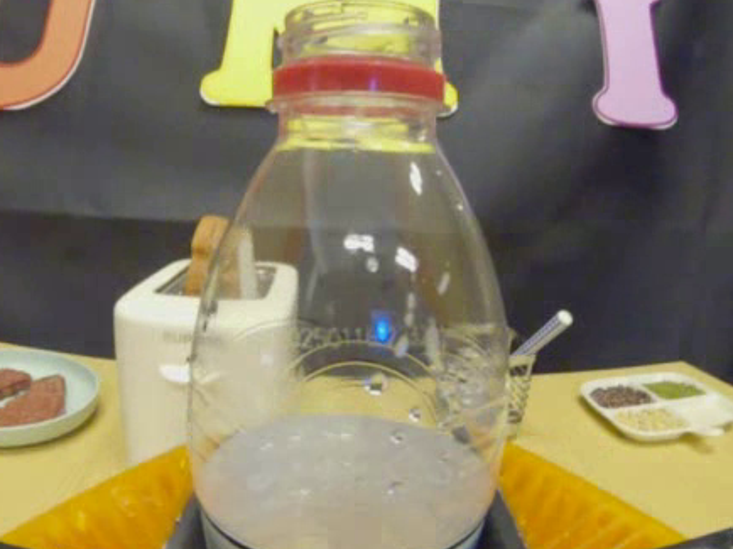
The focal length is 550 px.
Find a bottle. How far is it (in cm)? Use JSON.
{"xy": [347, 414], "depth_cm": 8.3}
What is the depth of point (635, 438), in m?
0.423
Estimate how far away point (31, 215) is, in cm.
65.0
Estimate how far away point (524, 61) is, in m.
0.719
